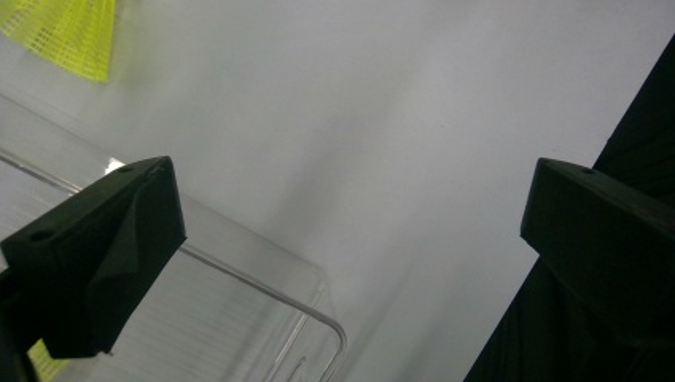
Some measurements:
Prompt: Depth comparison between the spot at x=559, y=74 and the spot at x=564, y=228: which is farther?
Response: Probably the spot at x=559, y=74.

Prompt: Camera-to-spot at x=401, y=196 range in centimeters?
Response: Close to 20.6 centimetres.

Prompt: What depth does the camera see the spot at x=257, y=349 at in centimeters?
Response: Approximately 20.4 centimetres.

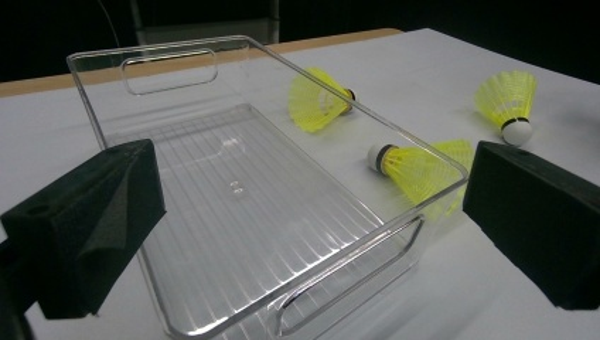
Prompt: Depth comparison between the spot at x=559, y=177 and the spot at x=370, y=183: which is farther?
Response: Probably the spot at x=370, y=183.

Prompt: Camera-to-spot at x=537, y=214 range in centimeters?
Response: Close to 6.8 centimetres.

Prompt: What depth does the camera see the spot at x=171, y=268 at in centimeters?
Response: Approximately 18.7 centimetres.

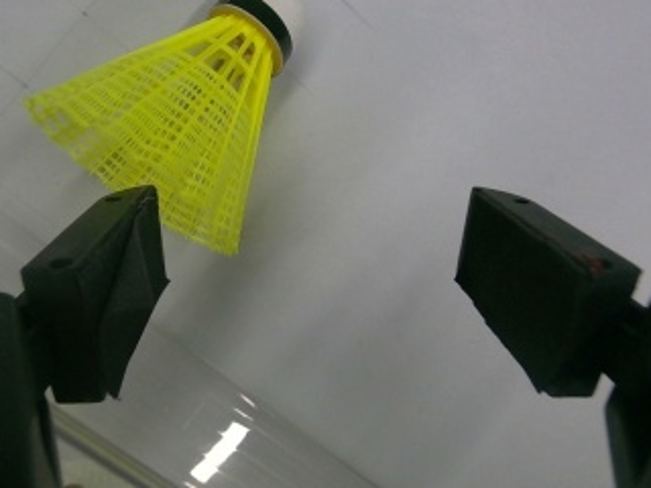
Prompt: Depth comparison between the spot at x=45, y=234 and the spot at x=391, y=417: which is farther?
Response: Probably the spot at x=391, y=417.

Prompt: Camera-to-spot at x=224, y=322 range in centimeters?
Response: Close to 15.2 centimetres.

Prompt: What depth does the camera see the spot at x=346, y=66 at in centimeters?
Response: Approximately 15.2 centimetres.

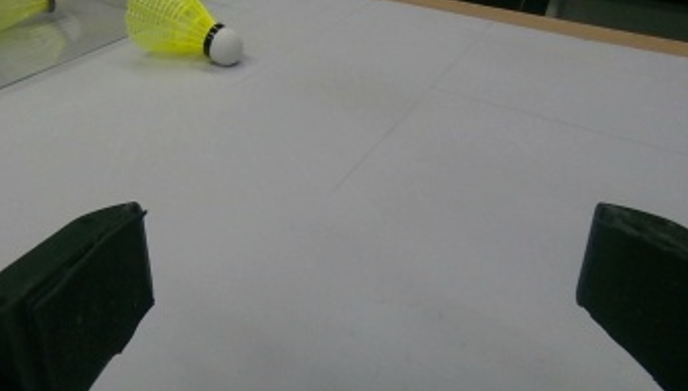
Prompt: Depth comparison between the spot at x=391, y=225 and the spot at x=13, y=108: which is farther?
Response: Probably the spot at x=13, y=108.

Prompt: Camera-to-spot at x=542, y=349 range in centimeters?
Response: Close to 16.7 centimetres.

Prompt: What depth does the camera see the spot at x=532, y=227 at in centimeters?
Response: Approximately 21.5 centimetres.

